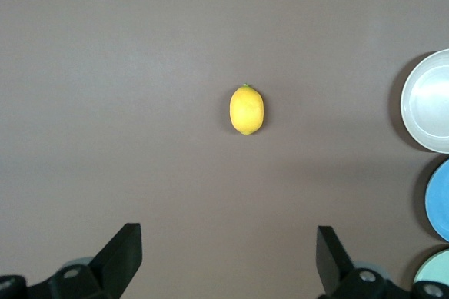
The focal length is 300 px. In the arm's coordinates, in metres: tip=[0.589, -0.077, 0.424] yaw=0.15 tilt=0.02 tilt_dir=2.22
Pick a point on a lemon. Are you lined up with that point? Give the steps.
Lemon: pixel (247, 101)
Where the gripper would land: (245, 143)
Error right in the picture ≈ 0.005 m
Error up in the picture ≈ 0.082 m
Picture right, in the arm's axes = (cos(yaw), sin(yaw)) = (cos(0.15), sin(0.15)) = (0.989, 0.149)
Picture up, in the arm's axes = (-sin(yaw), cos(yaw)) = (-0.149, 0.989)
Move = error right × picture right + error up × picture up = 0.005 × (0.989, 0.149) + 0.082 × (-0.149, 0.989) = (-0.007, 0.082) m
New position = tip + move = (0.589, -0.077) + (-0.007, 0.082) = (0.582, 0.005) m
Distance to move = √((-0.007)² + 0.082²) = 0.082 m
Lined up (within 0.02 m)? 0.082 ≥ 0.02, so no
